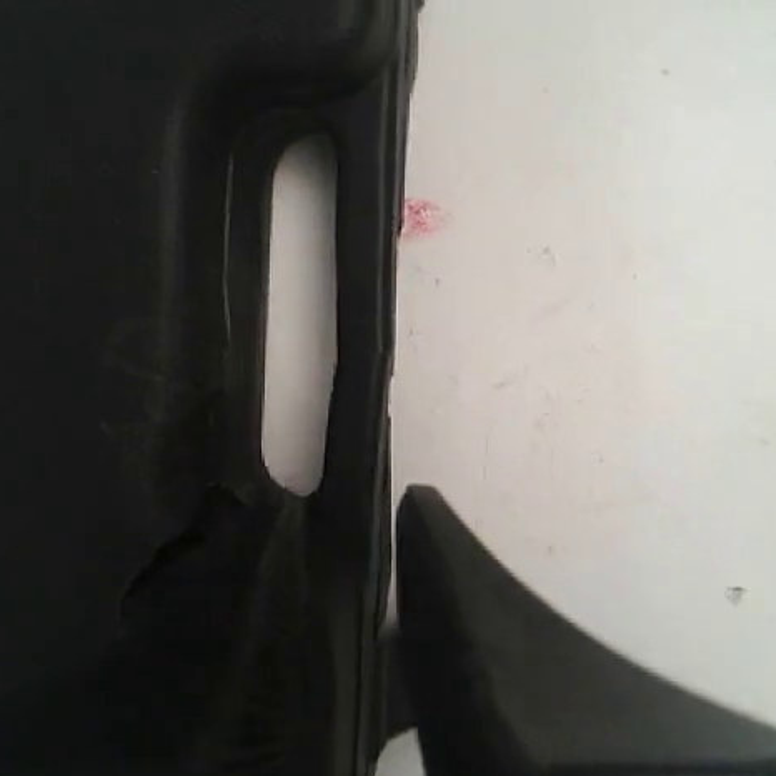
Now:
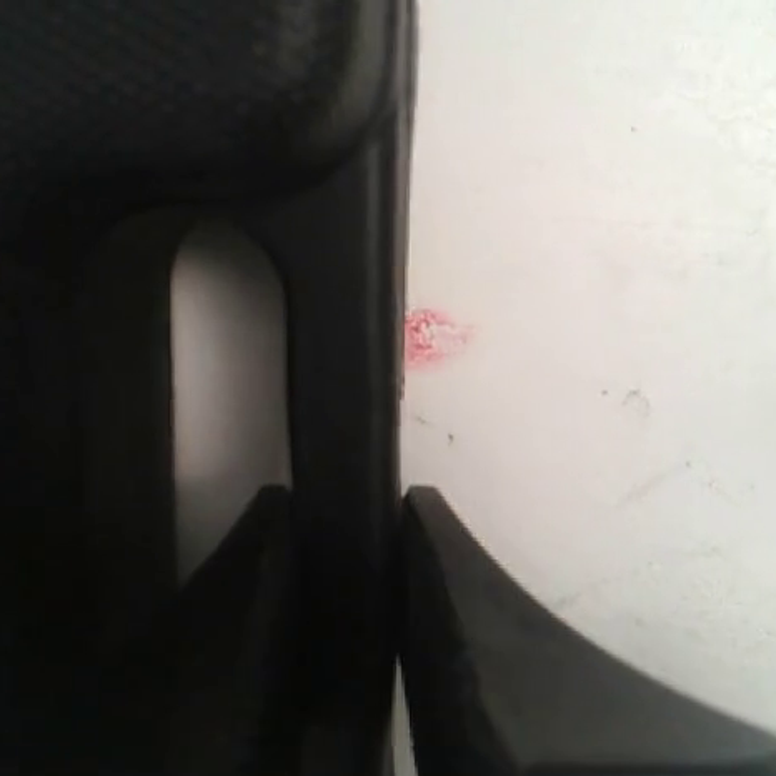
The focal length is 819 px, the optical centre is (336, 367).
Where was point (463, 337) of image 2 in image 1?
[446, 218]
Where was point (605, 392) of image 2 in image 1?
[528, 251]
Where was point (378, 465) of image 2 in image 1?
[383, 250]
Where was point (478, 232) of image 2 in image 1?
[456, 156]
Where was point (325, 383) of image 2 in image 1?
[357, 202]
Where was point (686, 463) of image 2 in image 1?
[576, 295]
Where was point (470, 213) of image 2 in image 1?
[452, 145]
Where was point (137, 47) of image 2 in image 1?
[279, 21]
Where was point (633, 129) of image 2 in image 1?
[545, 96]
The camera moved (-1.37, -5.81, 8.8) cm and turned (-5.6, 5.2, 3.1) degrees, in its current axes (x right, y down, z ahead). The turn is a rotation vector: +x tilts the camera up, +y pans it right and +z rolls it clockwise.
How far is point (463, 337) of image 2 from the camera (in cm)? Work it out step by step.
Match in image 1: (446, 218)
Lens distortion: small
Corrected for the turn = (446, 218) rotated by (5.6, -5.2, -3.1) degrees = (362, 131)
Shift in y = 131 - 337 = -206 px
Pixels from centre = 131 - 367 = -236 px
Depth = (focal length · move down - pixels from centre · move ahead) / shift = (819 · (-5.81) - (-236) · 8.8) / (-206) = (-4758.39 - (-2076.8)) / (-206) = -2681.59 / (-206) = 13.0 cm
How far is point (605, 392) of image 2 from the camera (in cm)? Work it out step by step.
Match in image 1: (528, 251)
Lens distortion: small
Corrected for the turn = (528, 251) rotated by (5.6, -5.2, -3.1) degrees = (445, 162)
Shift in y = 162 - 392 = -230 px
Pixels from centre = 162 - 367 = -205 px
Depth = (focal length · move down - pixels from centre · move ahead) / shift = (819 · (-5.81) - (-205) · 8.8) / (-230) = (-4758.39 - (-1804)) / (-230) = -2954.39 / (-230) = 12.8 cm
